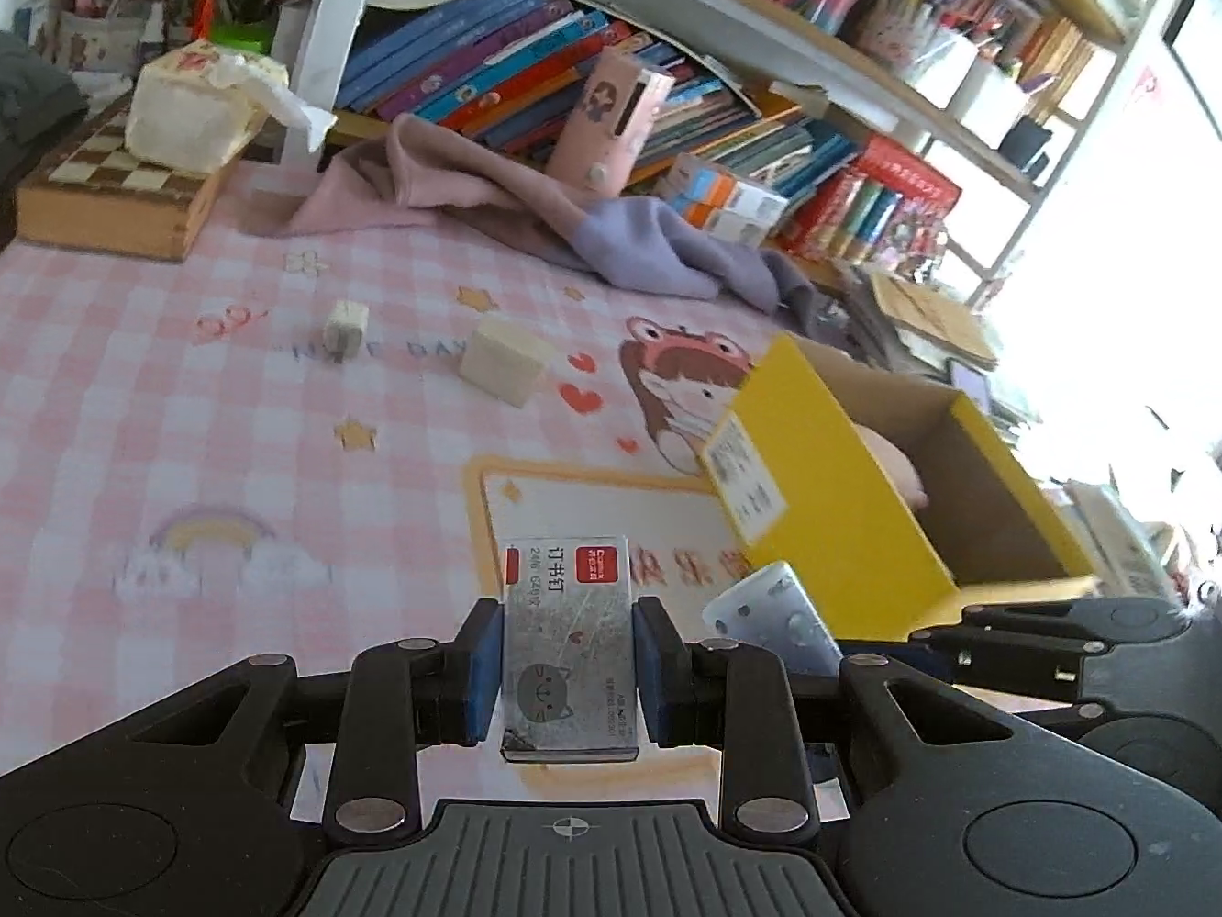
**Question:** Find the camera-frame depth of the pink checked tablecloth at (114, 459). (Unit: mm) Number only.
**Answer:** 296

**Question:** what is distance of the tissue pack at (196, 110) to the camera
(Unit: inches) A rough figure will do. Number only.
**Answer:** 16

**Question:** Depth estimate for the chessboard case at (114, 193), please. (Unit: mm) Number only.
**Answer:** 376

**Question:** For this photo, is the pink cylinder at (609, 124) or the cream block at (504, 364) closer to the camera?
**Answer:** cream block

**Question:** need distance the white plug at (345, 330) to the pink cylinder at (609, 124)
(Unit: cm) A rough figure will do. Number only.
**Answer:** 39

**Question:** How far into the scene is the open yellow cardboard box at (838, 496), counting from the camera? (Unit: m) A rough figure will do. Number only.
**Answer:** 0.38

